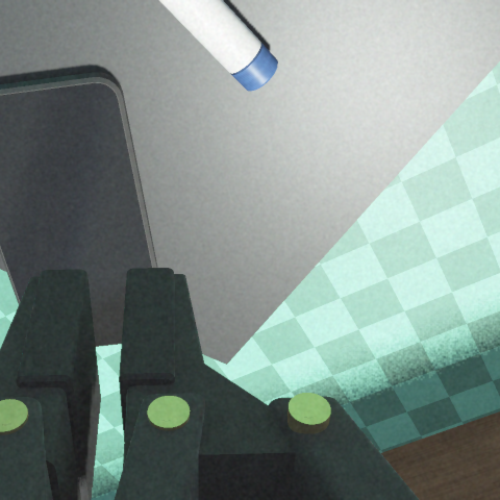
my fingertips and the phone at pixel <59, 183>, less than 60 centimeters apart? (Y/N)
Y
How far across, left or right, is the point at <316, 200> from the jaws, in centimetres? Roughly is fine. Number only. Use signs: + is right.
8
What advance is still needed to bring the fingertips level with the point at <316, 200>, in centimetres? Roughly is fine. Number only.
22
